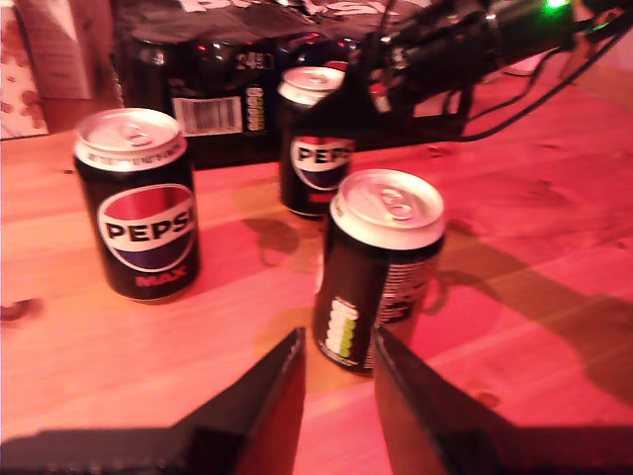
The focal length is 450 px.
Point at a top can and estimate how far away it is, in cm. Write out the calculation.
Pixel: (388, 208)
Edge pixels: (330, 209), (443, 209)
Size in pixels = 443 − 330 = 113 px
Actual size ≈ 5.7 cm
Distance from the camera = focal length × actual size / size in pixels = 450 × 5.7 / 113 = 22.7 cm
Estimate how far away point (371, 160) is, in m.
0.503
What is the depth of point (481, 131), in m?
0.596
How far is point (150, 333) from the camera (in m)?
0.288
